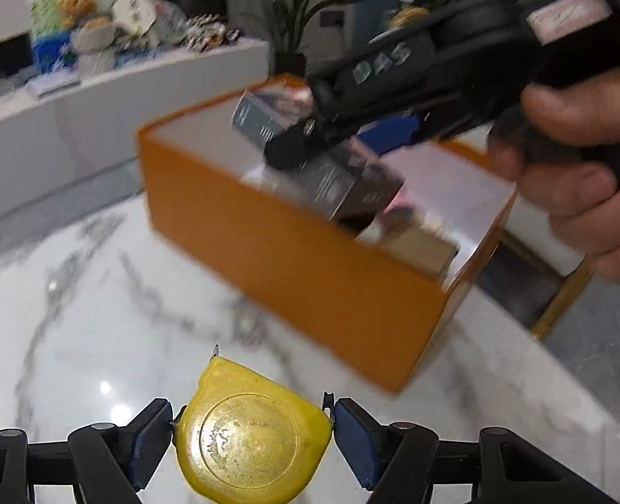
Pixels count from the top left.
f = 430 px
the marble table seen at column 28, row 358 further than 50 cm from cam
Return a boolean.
False
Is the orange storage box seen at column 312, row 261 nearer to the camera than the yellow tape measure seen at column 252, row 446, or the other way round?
The yellow tape measure
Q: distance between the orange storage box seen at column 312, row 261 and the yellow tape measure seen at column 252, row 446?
17.5 cm
